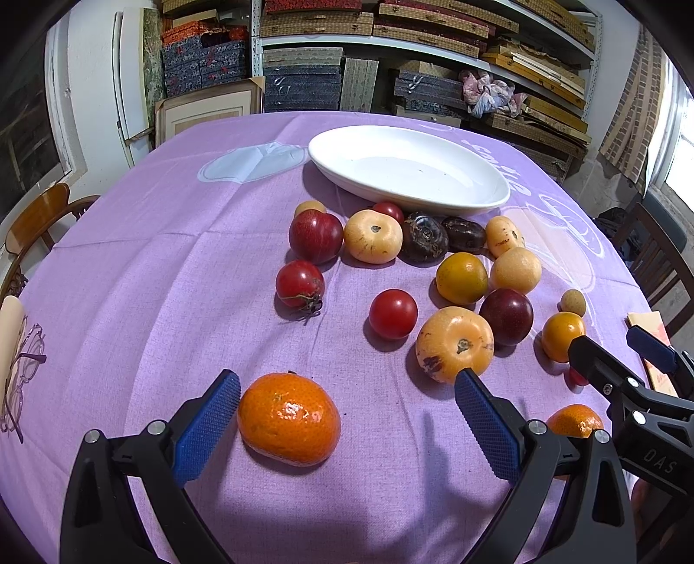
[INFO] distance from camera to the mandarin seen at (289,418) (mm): 94
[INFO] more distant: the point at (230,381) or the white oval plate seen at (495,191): white oval plate seen at (495,191)
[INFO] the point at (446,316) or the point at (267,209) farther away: point at (267,209)
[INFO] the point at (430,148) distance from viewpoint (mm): 370
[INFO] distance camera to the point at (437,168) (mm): 341
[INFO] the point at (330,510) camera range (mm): 101
